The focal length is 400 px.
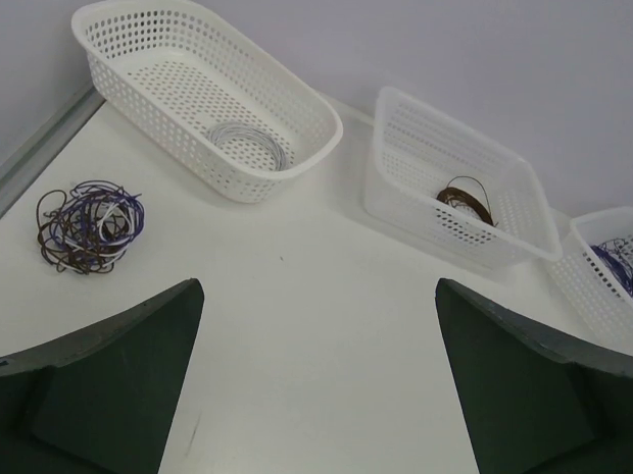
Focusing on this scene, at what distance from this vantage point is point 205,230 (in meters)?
0.505

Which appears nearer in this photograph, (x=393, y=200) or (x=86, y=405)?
(x=86, y=405)

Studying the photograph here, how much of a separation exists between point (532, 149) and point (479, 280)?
365mm

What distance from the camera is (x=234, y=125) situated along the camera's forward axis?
0.631 metres

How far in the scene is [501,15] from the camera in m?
0.660

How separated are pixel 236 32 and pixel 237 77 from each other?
0.070m

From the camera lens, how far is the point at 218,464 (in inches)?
14.41

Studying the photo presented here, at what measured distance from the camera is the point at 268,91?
0.660 meters

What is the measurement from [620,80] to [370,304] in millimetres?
629

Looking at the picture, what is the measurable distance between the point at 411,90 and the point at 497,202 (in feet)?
0.919

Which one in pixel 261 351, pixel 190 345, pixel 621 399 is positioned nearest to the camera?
pixel 621 399

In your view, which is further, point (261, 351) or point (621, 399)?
point (261, 351)

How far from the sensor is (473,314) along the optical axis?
0.369 feet

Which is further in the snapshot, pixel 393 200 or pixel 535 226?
pixel 535 226

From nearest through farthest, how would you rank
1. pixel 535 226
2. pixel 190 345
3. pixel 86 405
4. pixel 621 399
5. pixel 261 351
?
pixel 621 399 → pixel 86 405 → pixel 190 345 → pixel 261 351 → pixel 535 226

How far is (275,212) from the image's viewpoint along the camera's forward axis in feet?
1.871

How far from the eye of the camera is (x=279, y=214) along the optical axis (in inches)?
22.54

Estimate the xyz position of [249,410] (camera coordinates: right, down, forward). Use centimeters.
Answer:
(-7.0, 17.8, 40.4)

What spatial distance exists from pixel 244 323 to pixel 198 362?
68 millimetres

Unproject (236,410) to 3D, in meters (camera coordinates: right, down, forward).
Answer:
(-0.083, 0.176, 0.398)

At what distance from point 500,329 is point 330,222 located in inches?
20.23

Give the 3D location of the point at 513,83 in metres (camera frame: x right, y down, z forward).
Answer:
(0.365, -0.288, 0.742)

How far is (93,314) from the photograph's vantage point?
1.291 feet
